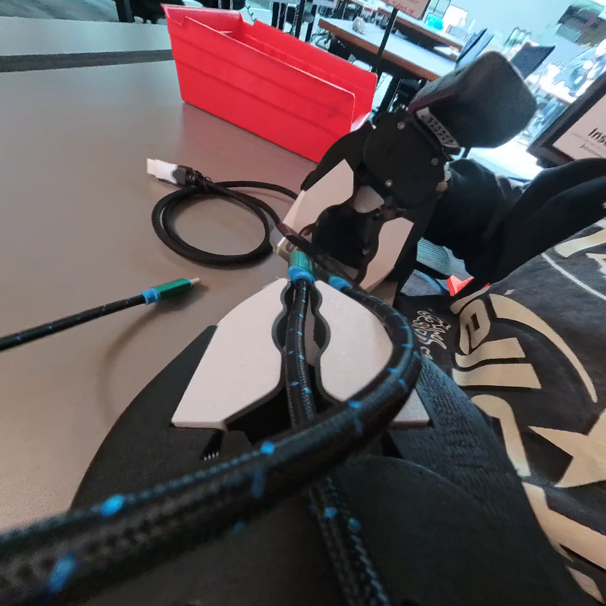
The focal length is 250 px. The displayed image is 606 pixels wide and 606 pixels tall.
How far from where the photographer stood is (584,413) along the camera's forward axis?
138mm

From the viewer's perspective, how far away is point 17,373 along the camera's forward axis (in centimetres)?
14.7

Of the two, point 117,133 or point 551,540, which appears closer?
point 551,540

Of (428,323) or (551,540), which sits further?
(428,323)

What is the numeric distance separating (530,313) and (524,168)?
14.008 feet

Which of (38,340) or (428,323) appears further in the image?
(428,323)

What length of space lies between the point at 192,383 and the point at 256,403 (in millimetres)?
21

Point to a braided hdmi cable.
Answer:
(296, 354)

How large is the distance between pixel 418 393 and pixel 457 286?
0.430 m

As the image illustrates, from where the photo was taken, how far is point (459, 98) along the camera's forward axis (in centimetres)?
13.0

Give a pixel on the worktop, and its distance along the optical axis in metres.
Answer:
[82, 164], 0.265 metres

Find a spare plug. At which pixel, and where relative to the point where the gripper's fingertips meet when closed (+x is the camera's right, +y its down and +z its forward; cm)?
(170, 288), offset (-9.8, -0.1, 4.5)

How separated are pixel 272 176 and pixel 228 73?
0.160 meters

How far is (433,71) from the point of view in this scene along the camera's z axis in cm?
134.2

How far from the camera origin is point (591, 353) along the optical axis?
15.2 cm

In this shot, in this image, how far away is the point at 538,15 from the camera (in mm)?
3824

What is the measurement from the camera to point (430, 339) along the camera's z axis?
0.807 feet

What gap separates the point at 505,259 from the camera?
12.01 inches

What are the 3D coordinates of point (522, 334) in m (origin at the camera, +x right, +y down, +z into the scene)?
(0.160, 0.023, 0.186)

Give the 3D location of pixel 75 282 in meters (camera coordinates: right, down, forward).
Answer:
(-0.168, -0.015, 0.188)
